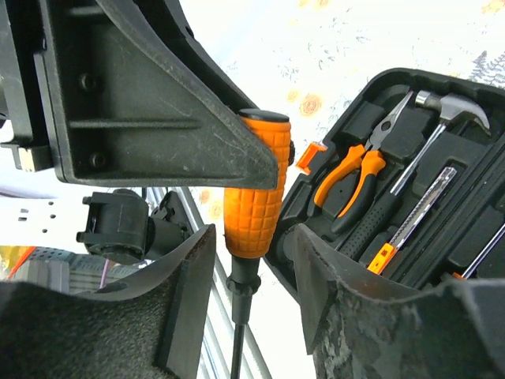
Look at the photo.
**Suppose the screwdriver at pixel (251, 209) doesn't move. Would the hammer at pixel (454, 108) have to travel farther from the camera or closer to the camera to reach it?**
closer

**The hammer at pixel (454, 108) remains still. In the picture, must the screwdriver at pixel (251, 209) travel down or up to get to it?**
up

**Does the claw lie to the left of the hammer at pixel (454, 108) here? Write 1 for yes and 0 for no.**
1

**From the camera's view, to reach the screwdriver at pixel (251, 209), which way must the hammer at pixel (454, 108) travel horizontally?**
left

